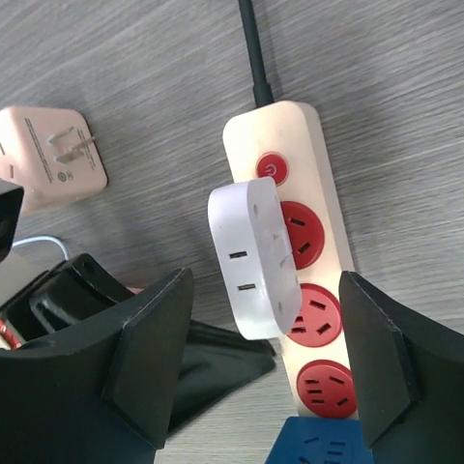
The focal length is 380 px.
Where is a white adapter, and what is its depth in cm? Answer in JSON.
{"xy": [245, 215], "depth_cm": 13.8}
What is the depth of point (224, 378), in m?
0.204
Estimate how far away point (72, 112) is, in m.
0.247
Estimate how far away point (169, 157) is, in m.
0.243
